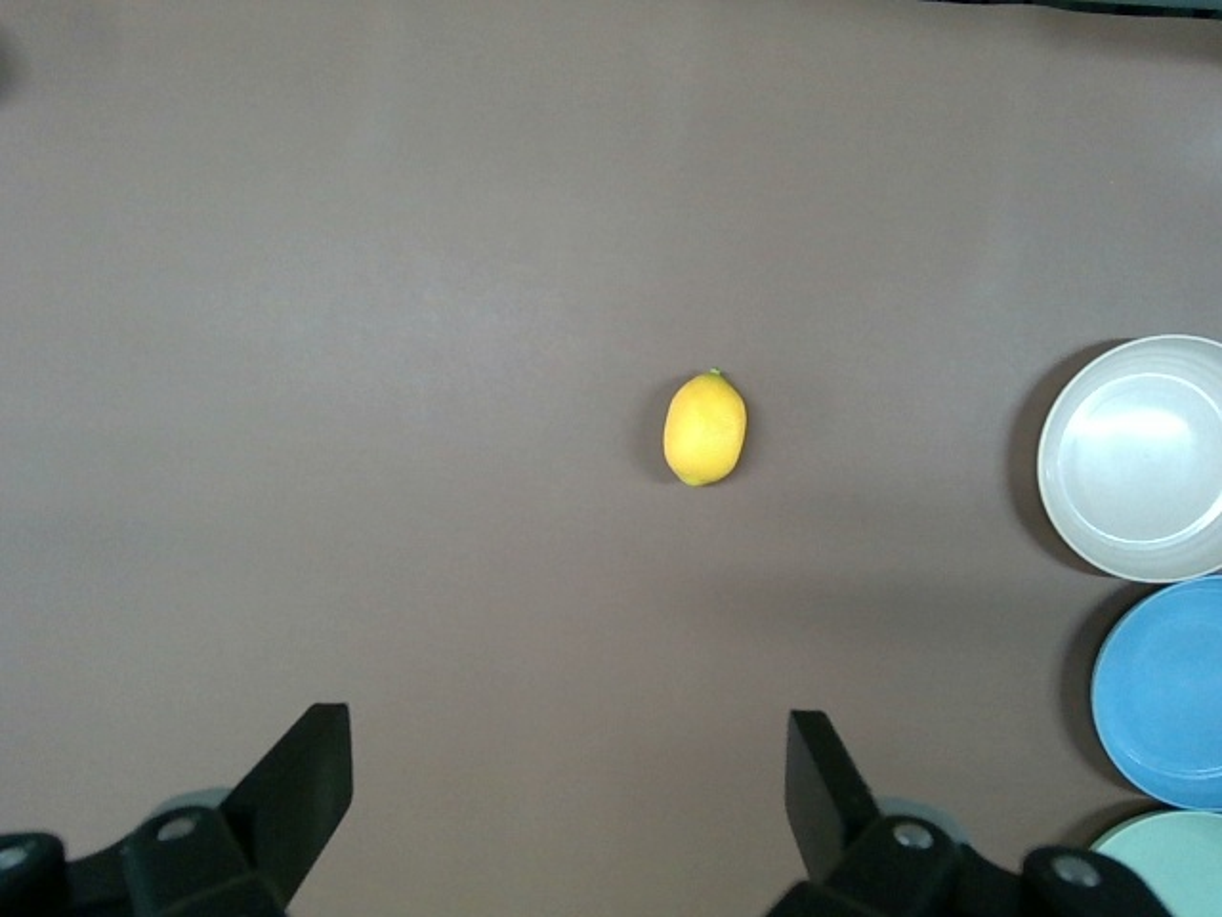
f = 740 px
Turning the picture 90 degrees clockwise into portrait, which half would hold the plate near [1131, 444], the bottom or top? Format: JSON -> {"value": "bottom"}
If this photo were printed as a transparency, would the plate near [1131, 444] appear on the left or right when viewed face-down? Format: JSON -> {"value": "left"}
